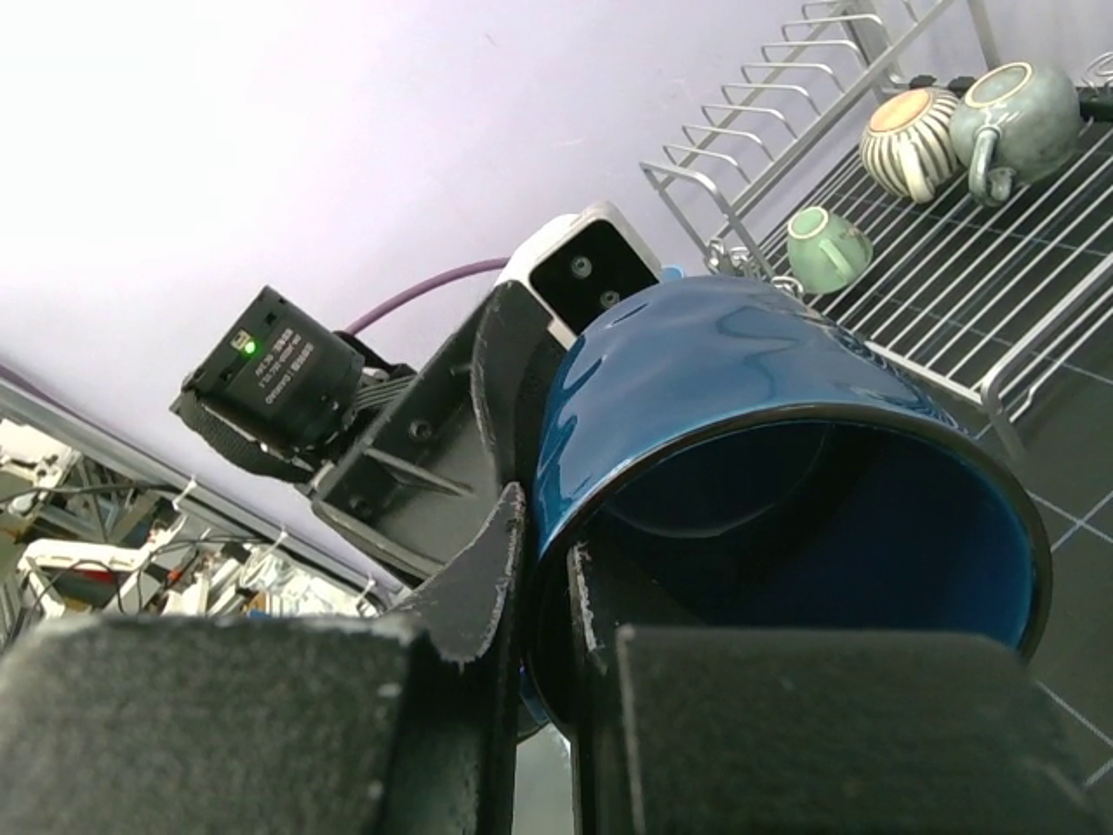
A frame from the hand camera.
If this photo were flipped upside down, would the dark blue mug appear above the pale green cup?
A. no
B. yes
B
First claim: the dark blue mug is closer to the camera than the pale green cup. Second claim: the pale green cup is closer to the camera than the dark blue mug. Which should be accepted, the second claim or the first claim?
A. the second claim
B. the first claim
B
